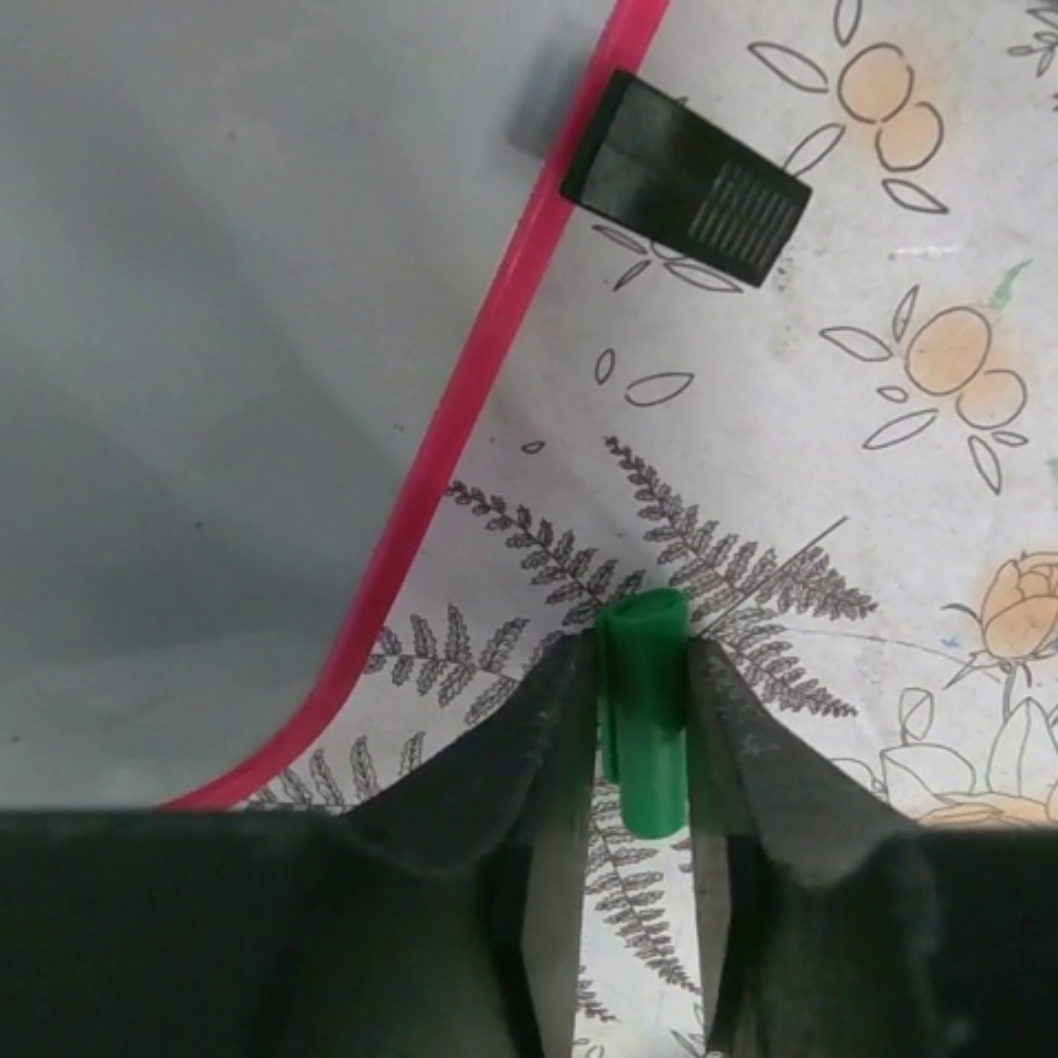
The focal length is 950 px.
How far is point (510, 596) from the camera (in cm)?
14.8
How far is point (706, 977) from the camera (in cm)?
14.2
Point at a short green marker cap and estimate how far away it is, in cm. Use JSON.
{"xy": [651, 728], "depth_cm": 14.5}
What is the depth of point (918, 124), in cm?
12.2
